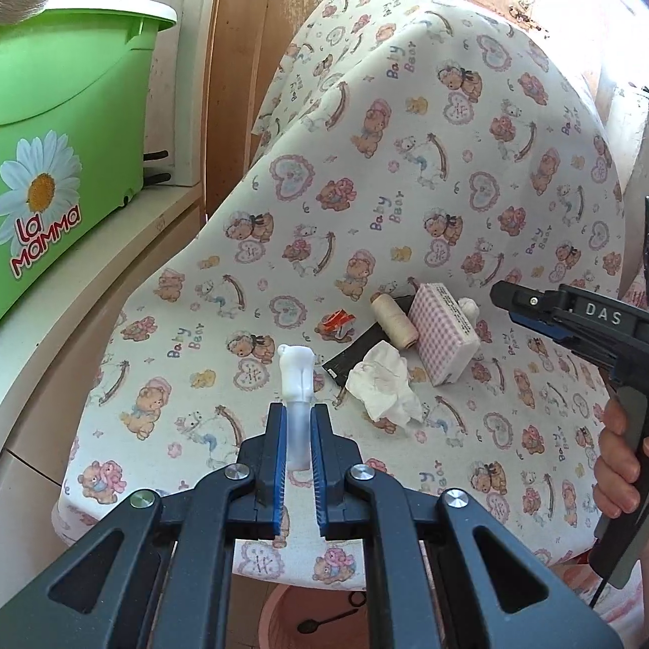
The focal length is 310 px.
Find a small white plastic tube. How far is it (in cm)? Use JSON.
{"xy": [295, 357], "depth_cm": 14.5}
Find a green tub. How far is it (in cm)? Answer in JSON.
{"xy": [65, 156], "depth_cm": 18.5}
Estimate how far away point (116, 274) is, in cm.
27.3
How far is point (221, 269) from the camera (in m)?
0.251
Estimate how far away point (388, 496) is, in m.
0.066
